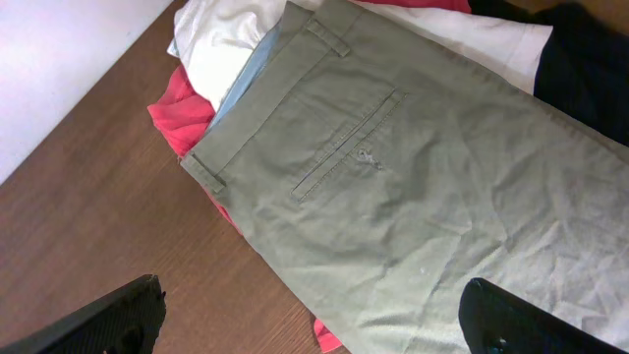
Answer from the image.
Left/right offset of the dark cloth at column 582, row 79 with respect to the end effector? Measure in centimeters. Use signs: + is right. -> 22.9
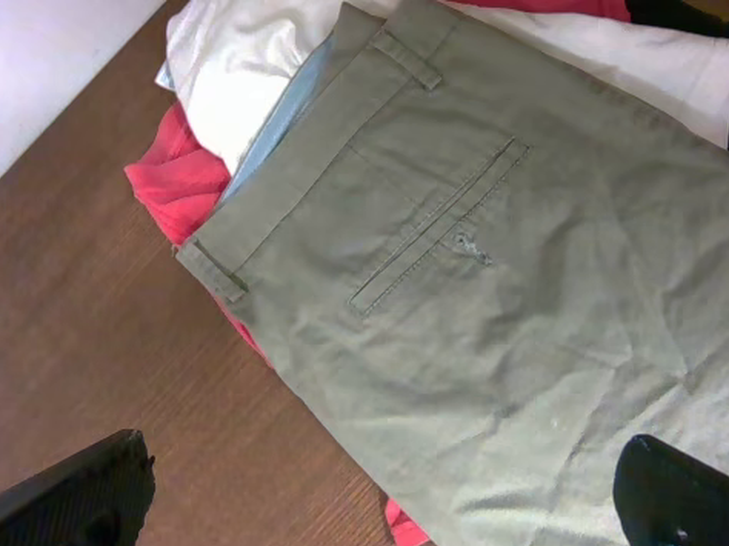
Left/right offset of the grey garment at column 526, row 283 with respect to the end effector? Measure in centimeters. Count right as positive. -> 7.6
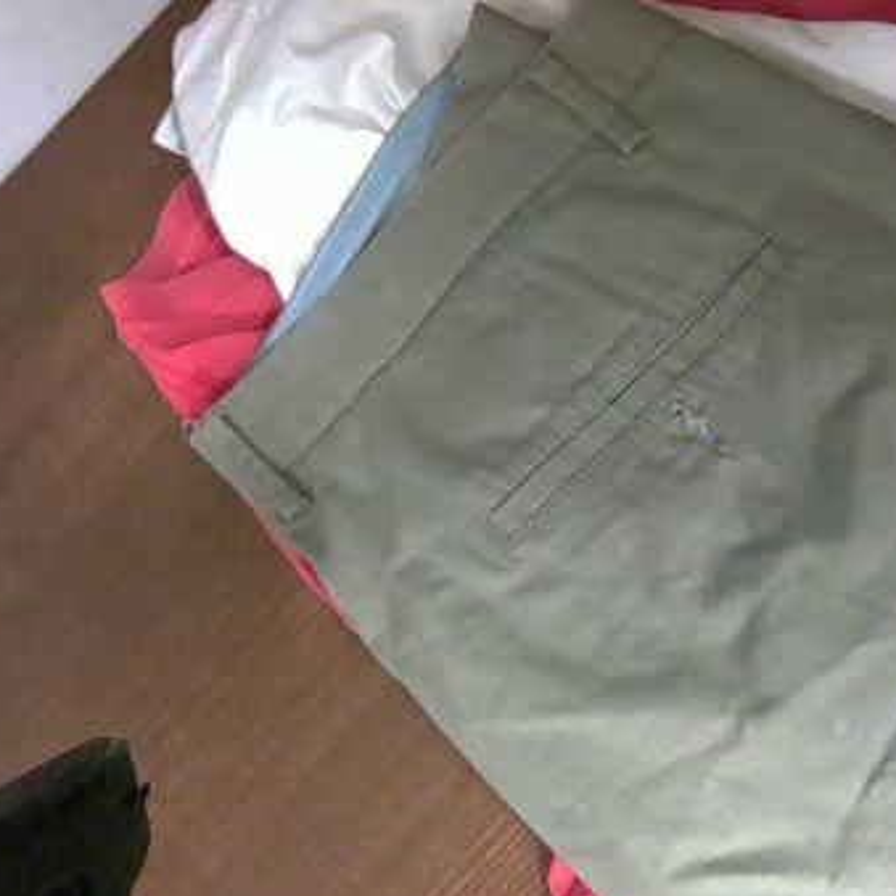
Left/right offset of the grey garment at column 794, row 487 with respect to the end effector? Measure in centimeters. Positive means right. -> 7.7
